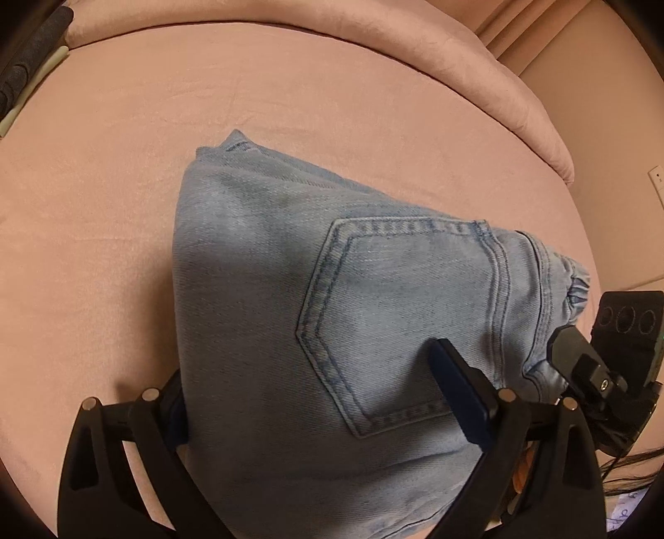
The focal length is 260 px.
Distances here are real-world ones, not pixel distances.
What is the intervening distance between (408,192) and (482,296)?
9.2 cm

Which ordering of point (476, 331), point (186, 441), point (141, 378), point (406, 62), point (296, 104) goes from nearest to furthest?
point (186, 441), point (141, 378), point (476, 331), point (296, 104), point (406, 62)

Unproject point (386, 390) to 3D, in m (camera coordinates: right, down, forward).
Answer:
(0.024, 0.050, 0.100)

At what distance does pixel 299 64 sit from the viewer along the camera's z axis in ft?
0.61

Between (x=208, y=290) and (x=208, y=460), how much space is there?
0.07 metres

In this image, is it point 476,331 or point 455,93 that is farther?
point 455,93

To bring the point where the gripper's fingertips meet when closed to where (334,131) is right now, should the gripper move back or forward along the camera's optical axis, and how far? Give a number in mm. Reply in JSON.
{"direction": "forward", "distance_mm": 36}

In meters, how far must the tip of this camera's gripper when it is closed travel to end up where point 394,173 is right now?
0.13

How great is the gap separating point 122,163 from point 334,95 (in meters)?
0.17

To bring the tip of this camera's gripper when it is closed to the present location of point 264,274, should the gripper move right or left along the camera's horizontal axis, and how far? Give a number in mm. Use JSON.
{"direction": "left", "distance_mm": 26}

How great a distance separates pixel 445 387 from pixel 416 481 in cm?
5.5

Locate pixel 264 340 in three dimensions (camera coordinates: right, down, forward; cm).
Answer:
(-2.5, 2.5, 9.1)

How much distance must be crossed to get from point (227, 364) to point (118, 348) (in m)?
0.07

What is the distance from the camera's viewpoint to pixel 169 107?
0.424 feet

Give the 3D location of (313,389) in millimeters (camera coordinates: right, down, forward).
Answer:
(-7, 45, 91)

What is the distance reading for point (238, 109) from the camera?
14.7 centimetres

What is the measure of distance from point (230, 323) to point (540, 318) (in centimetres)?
18.4

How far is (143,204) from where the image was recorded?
0.11 metres

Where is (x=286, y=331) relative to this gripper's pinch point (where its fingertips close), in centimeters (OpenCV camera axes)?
(-1.6, -1.3, -3.6)

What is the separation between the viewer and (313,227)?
10.4 cm

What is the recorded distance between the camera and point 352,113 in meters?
0.18

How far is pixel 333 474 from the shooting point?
0.275ft

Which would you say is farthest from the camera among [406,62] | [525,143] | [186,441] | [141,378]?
[525,143]

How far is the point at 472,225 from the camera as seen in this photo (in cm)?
13.3

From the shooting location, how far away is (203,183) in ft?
0.33

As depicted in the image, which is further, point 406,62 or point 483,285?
point 406,62

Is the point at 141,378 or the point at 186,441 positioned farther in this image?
the point at 141,378
